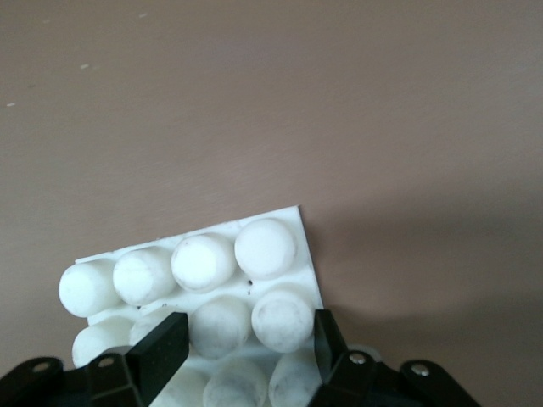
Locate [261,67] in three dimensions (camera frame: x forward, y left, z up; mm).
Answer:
(166, 6, 70)

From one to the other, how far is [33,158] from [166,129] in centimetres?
8.9

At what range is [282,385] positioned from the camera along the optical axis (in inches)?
5.57

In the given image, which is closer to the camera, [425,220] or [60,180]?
[425,220]

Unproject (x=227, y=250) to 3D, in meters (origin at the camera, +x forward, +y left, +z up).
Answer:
(0.150, 0.021, -0.021)

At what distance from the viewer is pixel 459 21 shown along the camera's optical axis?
0.147 m

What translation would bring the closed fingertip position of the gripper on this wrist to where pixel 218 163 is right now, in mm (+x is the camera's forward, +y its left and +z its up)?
(6, 18, 81)

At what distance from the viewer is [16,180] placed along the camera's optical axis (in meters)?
0.198

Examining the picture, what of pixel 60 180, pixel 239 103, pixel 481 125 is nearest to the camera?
pixel 481 125

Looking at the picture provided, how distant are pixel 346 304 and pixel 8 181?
21.1 centimetres

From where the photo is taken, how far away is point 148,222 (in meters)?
0.178

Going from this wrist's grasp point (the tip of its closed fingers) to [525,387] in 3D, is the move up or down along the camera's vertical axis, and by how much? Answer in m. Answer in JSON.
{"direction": "down", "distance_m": 0.019}

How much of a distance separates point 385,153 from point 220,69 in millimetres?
94

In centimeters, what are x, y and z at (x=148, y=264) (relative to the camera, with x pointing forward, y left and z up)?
(15.2, 5.8, -2.8)

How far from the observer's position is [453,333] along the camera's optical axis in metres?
0.147

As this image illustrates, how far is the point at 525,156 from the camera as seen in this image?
0.141 meters

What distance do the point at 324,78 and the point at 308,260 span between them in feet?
0.290

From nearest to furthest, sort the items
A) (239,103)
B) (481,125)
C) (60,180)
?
1. (481,125)
2. (239,103)
3. (60,180)

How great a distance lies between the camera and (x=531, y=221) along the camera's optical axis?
0.462ft

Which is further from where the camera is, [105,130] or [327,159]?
[105,130]

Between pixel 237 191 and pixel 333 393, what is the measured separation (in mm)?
104

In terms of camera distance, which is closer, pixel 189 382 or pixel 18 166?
pixel 189 382

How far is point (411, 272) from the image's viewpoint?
0.150 metres

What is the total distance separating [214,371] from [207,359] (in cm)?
1.5

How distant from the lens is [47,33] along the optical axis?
0.193 metres

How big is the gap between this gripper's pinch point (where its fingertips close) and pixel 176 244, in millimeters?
55

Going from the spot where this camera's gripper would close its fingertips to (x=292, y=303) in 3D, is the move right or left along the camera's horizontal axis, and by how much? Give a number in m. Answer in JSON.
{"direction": "right", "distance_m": 0.019}
